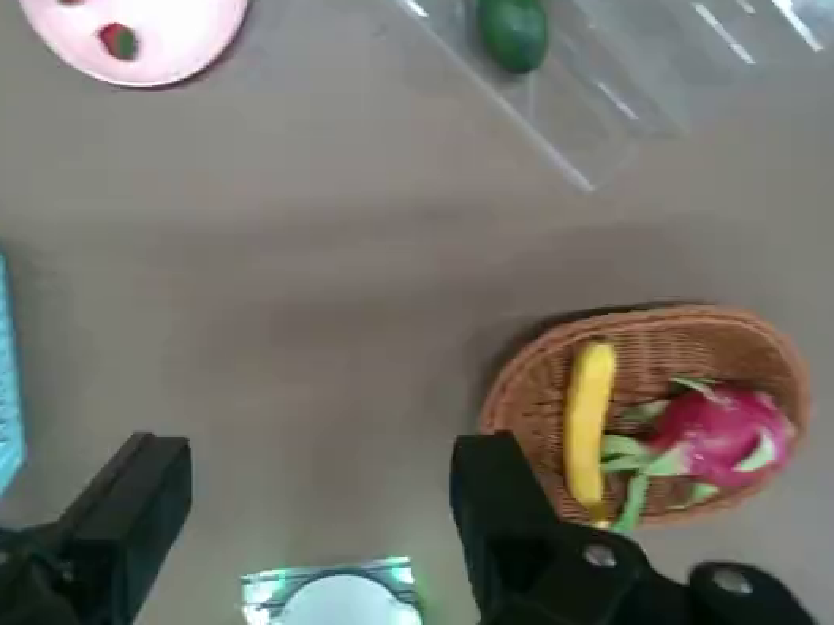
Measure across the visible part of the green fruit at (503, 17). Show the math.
Actual size: about 5.4 cm
Edges: (476, 28), (540, 4)
Size in the image = sqrt((540 - 476)^2 + (28 - 4)^2) = 68 px
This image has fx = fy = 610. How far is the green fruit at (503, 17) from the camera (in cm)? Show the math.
Depth = focal length * actual size / size in the image = 610 * 5.4 / 68 = 48.4 cm
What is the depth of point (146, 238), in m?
0.61
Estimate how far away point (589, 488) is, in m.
0.63
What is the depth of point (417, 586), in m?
0.73
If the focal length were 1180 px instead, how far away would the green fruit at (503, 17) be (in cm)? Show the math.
Depth = focal length * actual size / size in the image = 1180 * 5.4 / 68 = 93.7 cm
